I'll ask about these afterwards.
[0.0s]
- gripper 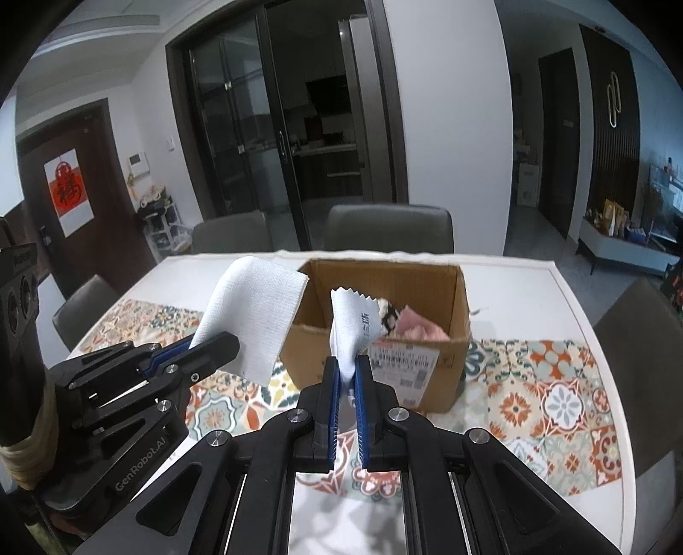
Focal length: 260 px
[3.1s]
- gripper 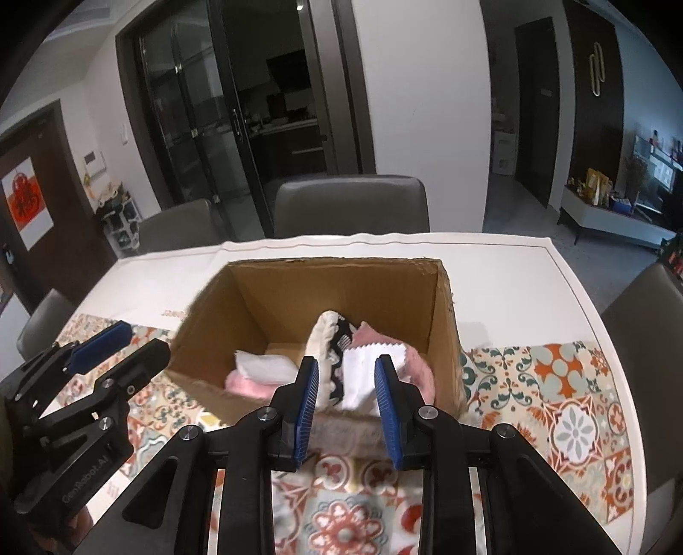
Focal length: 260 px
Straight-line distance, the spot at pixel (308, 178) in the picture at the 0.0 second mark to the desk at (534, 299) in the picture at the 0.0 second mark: 3.4 meters.
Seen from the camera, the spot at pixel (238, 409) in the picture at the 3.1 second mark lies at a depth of 0.2 meters.
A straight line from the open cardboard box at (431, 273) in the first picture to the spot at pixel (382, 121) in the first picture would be 1.3 meters long.
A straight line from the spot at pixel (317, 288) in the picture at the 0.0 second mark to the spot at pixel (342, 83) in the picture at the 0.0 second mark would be 3.4 meters long.
